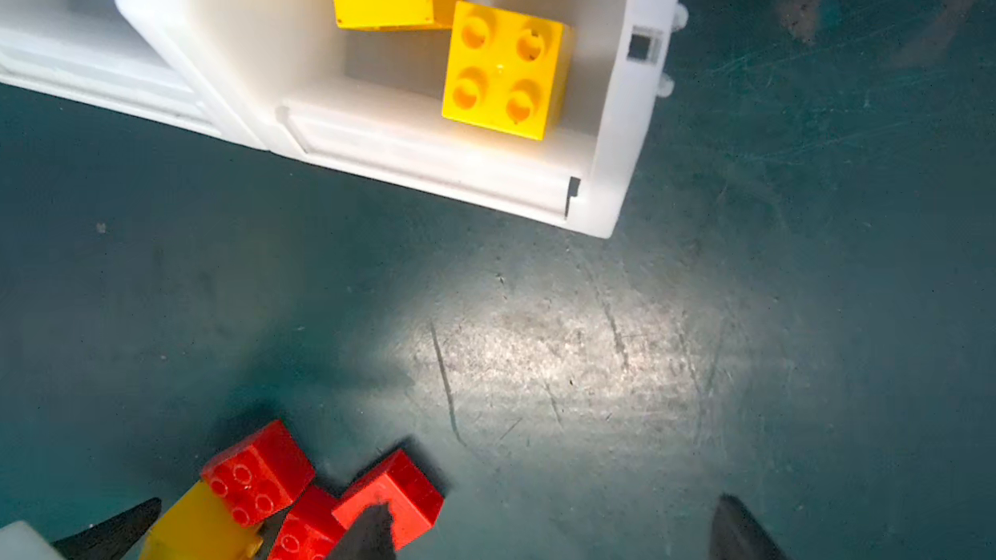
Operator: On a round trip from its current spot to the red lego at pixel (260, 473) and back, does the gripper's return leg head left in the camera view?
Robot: No.
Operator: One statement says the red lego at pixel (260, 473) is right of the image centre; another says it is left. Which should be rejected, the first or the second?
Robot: The first.
